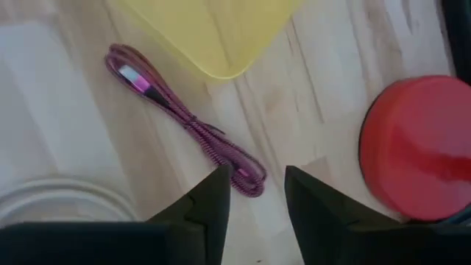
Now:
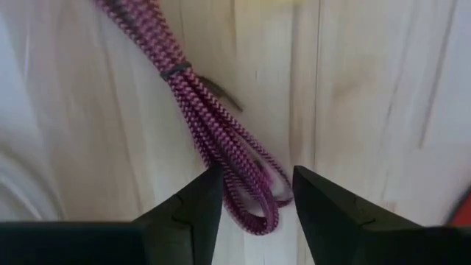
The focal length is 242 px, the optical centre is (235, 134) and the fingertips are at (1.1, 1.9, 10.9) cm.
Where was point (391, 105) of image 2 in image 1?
[297, 106]
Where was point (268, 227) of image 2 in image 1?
[258, 192]
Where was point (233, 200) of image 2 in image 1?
[235, 182]
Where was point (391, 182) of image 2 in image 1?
[316, 147]
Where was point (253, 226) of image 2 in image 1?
[248, 192]
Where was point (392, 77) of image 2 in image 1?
[290, 90]
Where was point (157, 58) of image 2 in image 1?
[182, 118]
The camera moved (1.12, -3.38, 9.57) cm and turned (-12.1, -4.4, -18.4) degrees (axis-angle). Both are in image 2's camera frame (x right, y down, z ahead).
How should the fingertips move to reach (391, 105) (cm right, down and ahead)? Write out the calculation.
Same point in image 1: (297, 106)
Lens distortion: small
Without the rotation = (297, 106) rotated by (12.1, 4.4, 18.4) degrees = (334, 78)
Shift in x = 334 - 391 = -57 px
Pixels from centre = 334 - 235 = 99 px
Depth = (focal length * move right - pixels from centre * move ahead) / shift = (242 * 1.12 - 99 * 9.57) / (-57) = (271.04 - 947.43) / (-57) = -676.39 / (-57) = 11.9 cm
Right of the camera = (x - centre x) * depth / focal length = (391 - 235) * 11.9 / 242 = 7.7 cm
Down from the camera = (y - centre y) * depth / focal length = (105 - 134) * 11.9 / 242 = -1.4 cm
Offset = (right, down, depth) - fingertips = (7.7, -1.4, 11.9) - (1.1, 1.9, 10.9) = (6.6, -3.3, 1.0) cm
Between the fingers? no
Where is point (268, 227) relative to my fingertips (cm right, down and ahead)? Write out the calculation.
Same point in image 1: (258, 192)
Lens distortion: small
Without the rotation = (258, 192) rotated by (12.1, 4.4, 18.4) degrees = (265, 148)
Shift in y = 148 - 227 = -79 px
Pixels from centre = 148 - 134 = 14 px
Depth = (focal length * move down - pixels from centre * move ahead) / shift = (242 * (-3.38) - 14 * 9.57) / (-79) = (-817.96 - 133.98) / (-79) = -951.94 / (-79) = 12.0 cm
Right of the camera = (x - centre x) * depth / focal length = (268 - 235) * 12.0 / 242 = 1.6 cm
Down from the camera = (y - centre y) * depth / focal length = (227 - 134) * 12.0 / 242 = 4.6 cm
Offset = (right, down, depth) - fingertips = (1.6, 4.6, 12.0) - (1.1, 1.9, 10.9) = (0.5, 2.7, 1.1) cm
Between the fingers? no
